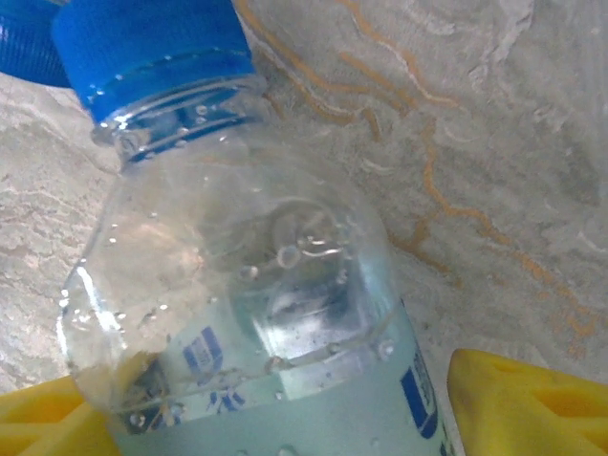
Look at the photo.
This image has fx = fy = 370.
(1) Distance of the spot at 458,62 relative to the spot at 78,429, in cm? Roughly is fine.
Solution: 11 centimeters
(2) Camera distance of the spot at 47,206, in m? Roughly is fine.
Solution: 0.11 meters
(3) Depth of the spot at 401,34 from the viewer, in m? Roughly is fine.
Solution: 0.09 meters
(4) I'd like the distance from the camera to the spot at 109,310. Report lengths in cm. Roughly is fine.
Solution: 7 centimeters
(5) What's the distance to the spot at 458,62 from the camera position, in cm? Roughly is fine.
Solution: 9 centimeters
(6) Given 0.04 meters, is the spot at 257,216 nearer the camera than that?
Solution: nope
